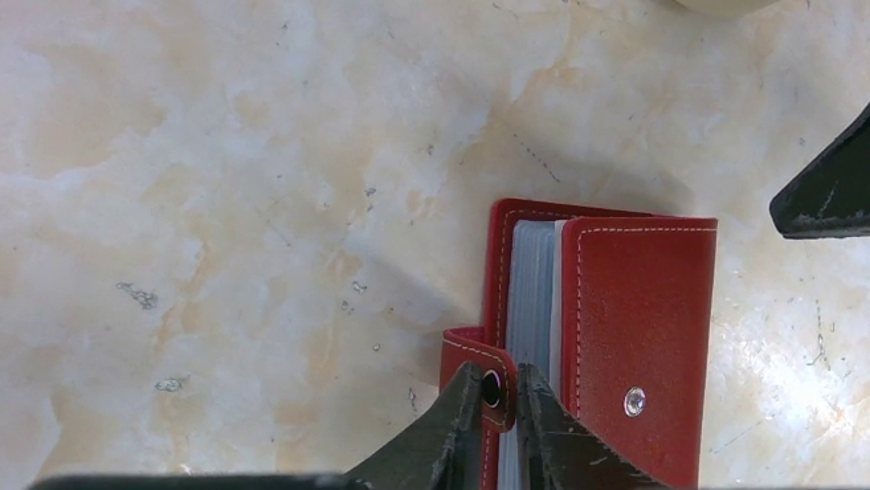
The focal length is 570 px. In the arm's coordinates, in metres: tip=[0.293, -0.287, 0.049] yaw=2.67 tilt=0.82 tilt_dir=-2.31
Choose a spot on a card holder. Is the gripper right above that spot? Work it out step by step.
Card holder: pixel (636, 256)
Where the gripper would land: (467, 355)
Offset right in the image ≈ 0.040 m
Offset up in the image ≈ 0.033 m
Image right, in the arm's axes = (cos(yaw), sin(yaw)) = (cos(2.67), sin(2.67)) = (-0.891, 0.454)
Image up, in the arm's axes = (-sin(yaw), cos(yaw)) = (-0.454, -0.891)
Move = offset right × image right + offset up × image up = 0.040 × (-0.891, 0.454) + 0.033 × (-0.454, -0.891) = (-0.051, -0.011) m
New position = tip + move = (0.293, -0.287) + (-0.051, -0.011) = (0.242, -0.298) m
Length of the move = √((-0.051)² + (-0.011)²) = 0.052 m
Lined up (within 0.02 m)? 0.052 ≥ 0.02, so no
